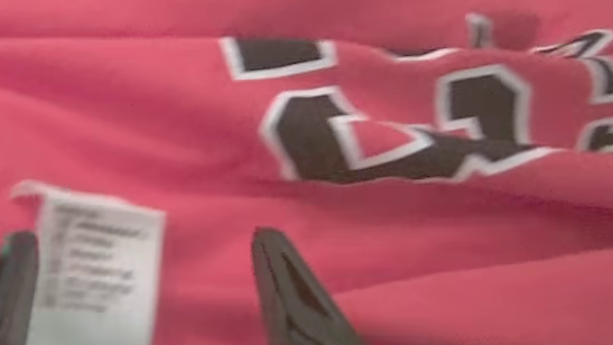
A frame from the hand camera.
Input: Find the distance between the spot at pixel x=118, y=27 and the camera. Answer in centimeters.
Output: 15.2 centimeters.
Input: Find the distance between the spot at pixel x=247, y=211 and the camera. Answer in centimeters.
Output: 14.5 centimeters.
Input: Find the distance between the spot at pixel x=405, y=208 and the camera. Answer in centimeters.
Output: 15.7 centimeters.
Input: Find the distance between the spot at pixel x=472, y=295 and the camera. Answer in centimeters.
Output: 13.5 centimeters.
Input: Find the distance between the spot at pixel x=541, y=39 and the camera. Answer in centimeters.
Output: 21.8 centimeters.
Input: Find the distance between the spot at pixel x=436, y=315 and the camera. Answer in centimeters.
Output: 12.9 centimeters.
